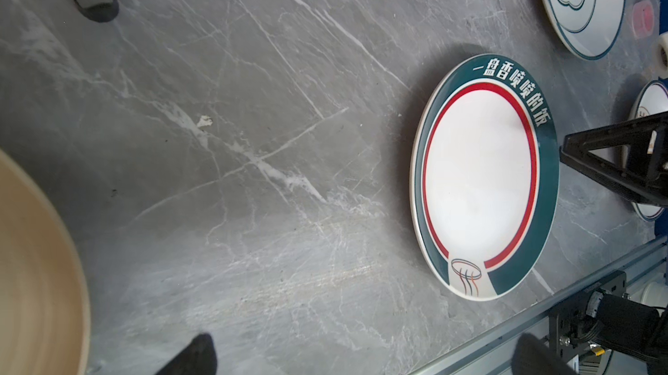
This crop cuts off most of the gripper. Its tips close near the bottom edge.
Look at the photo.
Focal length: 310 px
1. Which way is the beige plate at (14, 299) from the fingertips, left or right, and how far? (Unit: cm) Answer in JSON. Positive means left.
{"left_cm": 15.3}
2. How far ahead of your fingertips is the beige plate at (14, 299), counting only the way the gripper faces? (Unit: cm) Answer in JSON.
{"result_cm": 3.8}
